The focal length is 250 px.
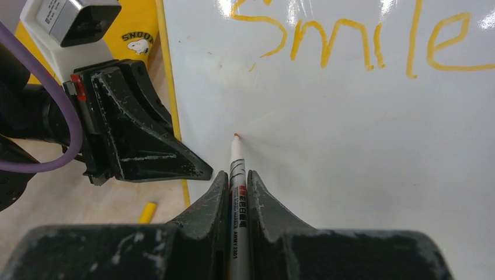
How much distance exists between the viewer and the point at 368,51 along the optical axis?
14.5 centimetres

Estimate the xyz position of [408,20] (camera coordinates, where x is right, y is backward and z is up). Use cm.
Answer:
(8.5, -13.3, 6.5)

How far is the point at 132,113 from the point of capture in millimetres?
203

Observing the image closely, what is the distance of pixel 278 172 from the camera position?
0.678 ft

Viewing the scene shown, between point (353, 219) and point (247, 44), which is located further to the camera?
point (353, 219)

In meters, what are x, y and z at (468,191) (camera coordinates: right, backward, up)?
(0.144, -0.163, -0.033)

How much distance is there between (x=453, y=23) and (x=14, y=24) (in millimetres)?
673

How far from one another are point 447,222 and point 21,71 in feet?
1.163

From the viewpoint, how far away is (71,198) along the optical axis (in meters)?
0.337

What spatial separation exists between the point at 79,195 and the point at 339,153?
1.110 feet

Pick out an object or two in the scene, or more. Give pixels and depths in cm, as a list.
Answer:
- white marker [236,169]: 14.2 cm

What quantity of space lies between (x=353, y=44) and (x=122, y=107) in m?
0.172

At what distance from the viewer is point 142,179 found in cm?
23.0

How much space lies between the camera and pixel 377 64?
147 mm

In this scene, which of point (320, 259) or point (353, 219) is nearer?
point (320, 259)

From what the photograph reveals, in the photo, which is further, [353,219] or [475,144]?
[353,219]

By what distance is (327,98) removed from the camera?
6.53 inches

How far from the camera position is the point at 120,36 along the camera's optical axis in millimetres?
372
